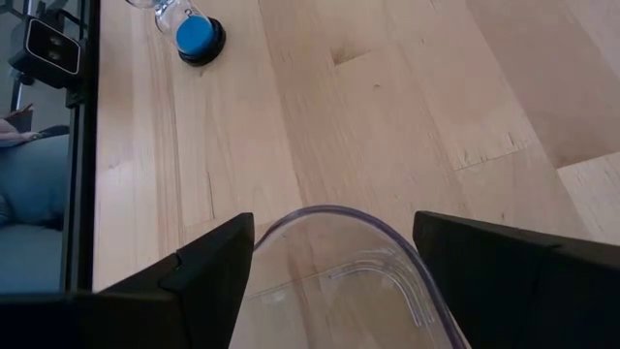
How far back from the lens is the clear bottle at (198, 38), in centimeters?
26.4 cm.
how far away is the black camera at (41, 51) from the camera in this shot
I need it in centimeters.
28.1 cm.
